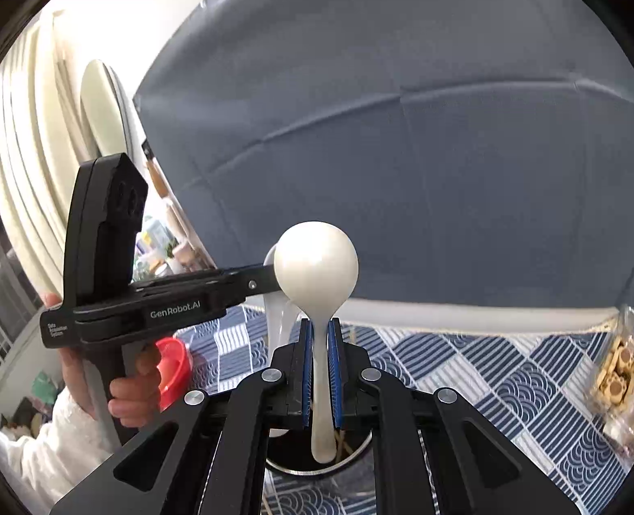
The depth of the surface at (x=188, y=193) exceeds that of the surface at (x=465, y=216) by 262 millimetres.
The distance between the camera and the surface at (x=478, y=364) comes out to 258 millimetres.
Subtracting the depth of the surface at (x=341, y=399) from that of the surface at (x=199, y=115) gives 292 millimetres.
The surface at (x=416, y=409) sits 64 millimetres from the camera.
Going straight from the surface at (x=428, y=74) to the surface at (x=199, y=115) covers 375 millimetres.
